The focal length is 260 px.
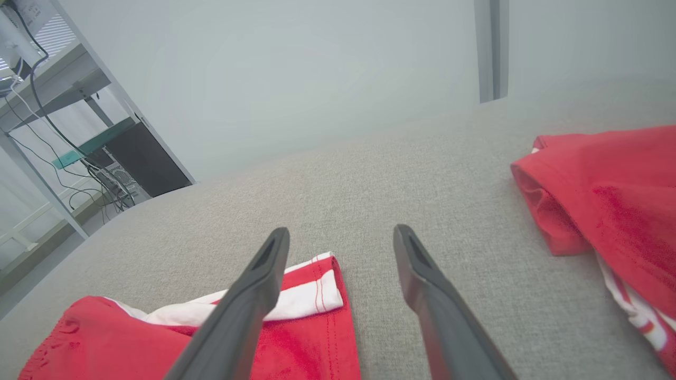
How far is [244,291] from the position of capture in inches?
2.95

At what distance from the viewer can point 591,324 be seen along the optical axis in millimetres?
134

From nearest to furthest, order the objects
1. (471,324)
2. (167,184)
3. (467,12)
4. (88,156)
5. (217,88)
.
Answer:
(471,324), (467,12), (217,88), (88,156), (167,184)

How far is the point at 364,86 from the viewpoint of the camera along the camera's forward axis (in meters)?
0.672

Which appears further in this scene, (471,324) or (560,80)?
(560,80)

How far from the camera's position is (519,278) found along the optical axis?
0.531 feet

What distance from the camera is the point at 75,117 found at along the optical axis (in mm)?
1980

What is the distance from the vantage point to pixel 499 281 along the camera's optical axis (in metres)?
0.165

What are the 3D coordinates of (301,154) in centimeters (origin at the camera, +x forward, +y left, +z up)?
(46.0, 6.5, 10.1)

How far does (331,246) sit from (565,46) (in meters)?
0.708

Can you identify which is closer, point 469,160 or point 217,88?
point 469,160

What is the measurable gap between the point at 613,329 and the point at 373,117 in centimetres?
67.6

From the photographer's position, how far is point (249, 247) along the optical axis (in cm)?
28.0

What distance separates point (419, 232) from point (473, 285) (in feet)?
0.195

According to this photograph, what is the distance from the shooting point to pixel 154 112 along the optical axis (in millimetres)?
816

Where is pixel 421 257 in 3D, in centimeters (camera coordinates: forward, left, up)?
(8.9, -2.8, -1.6)

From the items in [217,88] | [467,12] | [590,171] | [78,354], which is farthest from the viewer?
[217,88]

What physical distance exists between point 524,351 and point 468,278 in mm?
49

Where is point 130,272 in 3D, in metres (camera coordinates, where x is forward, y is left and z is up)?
(0.335, 0.273, -0.079)

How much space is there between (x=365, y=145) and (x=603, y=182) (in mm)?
273

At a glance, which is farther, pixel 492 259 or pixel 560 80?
pixel 560 80

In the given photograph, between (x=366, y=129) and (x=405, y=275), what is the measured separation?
703 millimetres

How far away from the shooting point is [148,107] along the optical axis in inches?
31.91
